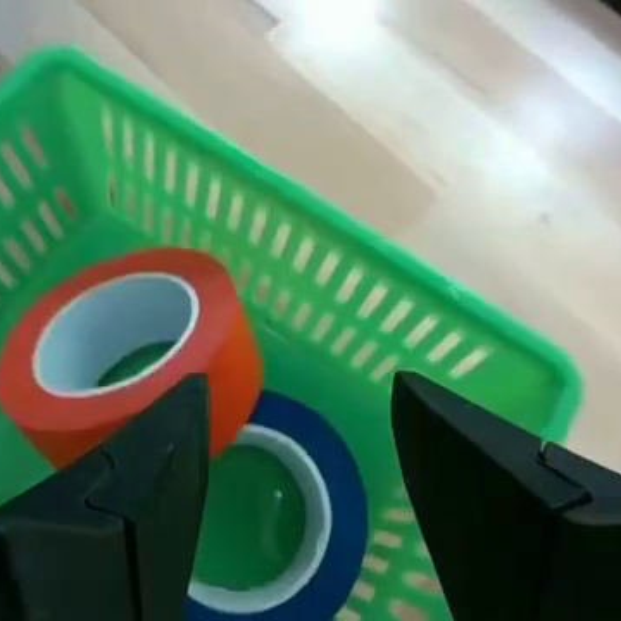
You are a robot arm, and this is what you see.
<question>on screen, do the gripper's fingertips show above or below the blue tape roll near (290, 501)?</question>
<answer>above</answer>
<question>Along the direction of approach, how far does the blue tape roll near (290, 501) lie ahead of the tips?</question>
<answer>about 0.034 meters</answer>
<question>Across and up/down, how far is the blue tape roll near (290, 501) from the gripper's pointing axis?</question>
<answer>left 0.002 meters and down 0.051 meters</answer>
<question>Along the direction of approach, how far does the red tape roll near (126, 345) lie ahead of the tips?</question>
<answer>about 0.046 meters</answer>
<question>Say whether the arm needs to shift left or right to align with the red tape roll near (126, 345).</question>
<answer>left</answer>
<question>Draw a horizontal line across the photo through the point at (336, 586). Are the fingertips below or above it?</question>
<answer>above</answer>
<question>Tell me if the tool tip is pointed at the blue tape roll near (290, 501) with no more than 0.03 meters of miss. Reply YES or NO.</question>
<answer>NO</answer>
